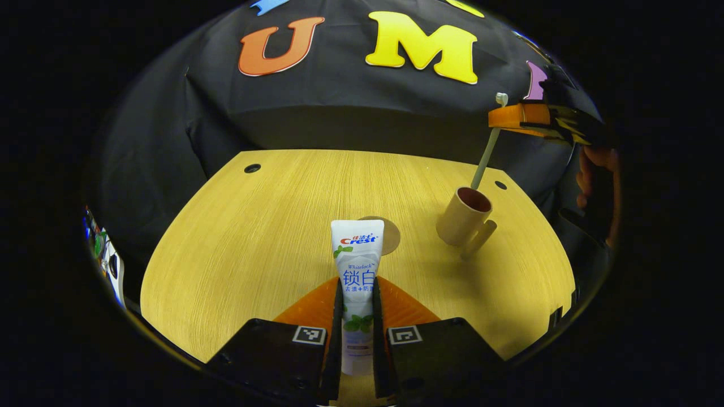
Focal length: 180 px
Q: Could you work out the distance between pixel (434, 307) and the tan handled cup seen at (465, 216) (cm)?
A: 15.4 cm
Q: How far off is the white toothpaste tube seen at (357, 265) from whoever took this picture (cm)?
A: 13.1 cm
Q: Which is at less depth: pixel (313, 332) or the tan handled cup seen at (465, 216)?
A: Pixel (313, 332)
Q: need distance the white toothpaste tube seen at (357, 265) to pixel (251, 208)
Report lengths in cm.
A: 27.6 cm
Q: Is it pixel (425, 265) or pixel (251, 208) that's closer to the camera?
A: Pixel (425, 265)
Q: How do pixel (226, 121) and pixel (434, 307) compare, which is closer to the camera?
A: Pixel (434, 307)
